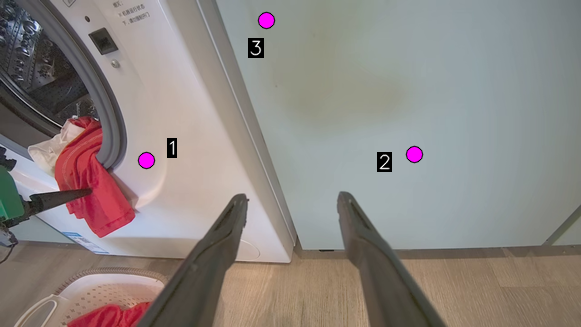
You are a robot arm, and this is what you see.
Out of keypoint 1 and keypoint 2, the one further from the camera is keypoint 1.
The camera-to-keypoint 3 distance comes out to 18.1 centimetres.
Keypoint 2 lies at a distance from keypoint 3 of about 21.2 centimetres.
